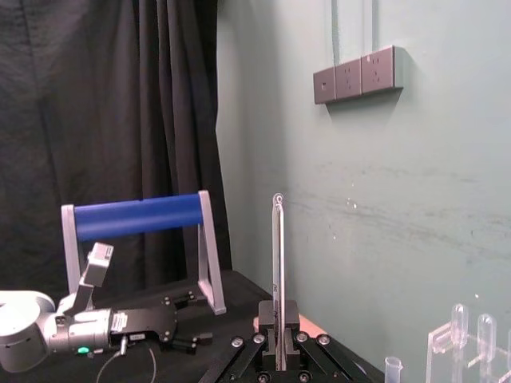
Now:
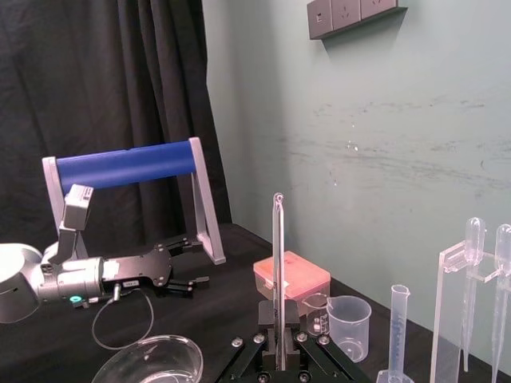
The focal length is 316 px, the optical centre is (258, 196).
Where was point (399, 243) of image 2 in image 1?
[395, 301]
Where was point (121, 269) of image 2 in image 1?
[129, 322]
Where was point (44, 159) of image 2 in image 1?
[63, 207]
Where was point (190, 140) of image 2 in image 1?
[199, 193]
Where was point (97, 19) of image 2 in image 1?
[119, 71]
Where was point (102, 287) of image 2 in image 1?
[110, 339]
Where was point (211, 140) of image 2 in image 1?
[218, 188]
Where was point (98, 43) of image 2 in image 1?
[118, 91]
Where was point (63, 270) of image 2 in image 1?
[75, 321]
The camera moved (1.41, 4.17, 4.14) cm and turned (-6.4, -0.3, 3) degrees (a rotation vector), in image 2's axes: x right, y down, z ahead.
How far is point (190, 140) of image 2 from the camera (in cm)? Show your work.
Same point in image 1: (199, 193)
Lens distortion: small
Corrected for the turn = (199, 193) rotated by (6.4, 0.3, -3) degrees = (199, 161)
Shift in y = 161 - 140 = 21 px
Pixels from centre = 161 - 196 = -35 px
Depth = (focal length * move down - pixels from centre * move ahead) / shift = (316 * 4.17 - (-35) * 4.14) / 21 = (1317.72 - (-144.9)) / 21 = 1462.62 / 21 = 69.6 cm
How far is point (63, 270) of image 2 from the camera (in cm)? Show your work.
Same point in image 1: (75, 321)
Lens distortion: small
Corrected for the turn = (75, 321) rotated by (6.4, 0.3, -3) degrees = (90, 290)
Shift in x = 90 - 63 = 27 px
Pixels from centre = 90 - 258 = -168 px
Depth = (focal length * move right - pixels from centre * move ahead) / shift = (316 * 1.41 - (-168) * 4.14) / 27 = (445.56 - (-695.52)) / 27 = 1141.08 / 27 = 42.3 cm
